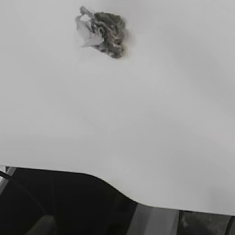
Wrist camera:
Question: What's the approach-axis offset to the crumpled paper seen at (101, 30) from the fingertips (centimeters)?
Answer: About 15.2 cm

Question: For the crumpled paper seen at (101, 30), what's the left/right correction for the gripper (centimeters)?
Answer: Left 0.6 cm

